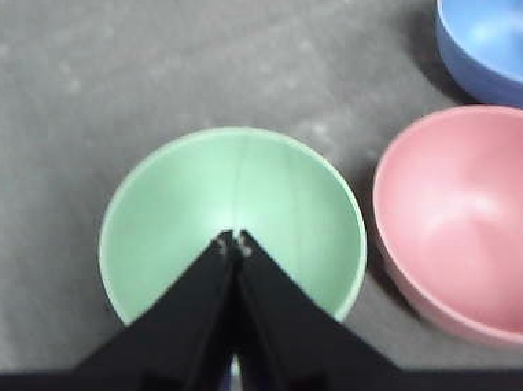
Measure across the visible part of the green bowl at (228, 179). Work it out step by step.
Actual size ≈ 15.1 cm
Edge pixels: (102, 227), (363, 222)
Size in the image = √((363 − 102)² + (227 − 222)²) = 261 px
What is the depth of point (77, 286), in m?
0.416
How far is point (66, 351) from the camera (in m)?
0.390
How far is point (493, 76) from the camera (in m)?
0.417
